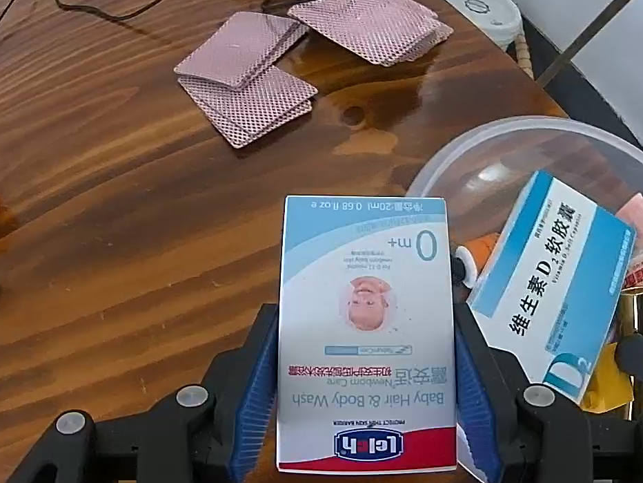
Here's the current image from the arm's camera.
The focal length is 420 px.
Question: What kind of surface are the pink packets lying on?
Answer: A brown wooden tabletop.

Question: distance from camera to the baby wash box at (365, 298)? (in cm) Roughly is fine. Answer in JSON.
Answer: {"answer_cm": 11}

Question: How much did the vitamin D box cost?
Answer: The photo doesn't show what the vitamin D box cost, so I can't tell.

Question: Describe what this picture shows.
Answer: A gripper with blue-padded fingers holds a Baby Hair & Body Wash box over a wooden table, with pink textured packets nearby and a clear container holding a vitamin D box and other items.

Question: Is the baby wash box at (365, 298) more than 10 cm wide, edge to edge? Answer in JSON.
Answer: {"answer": false}

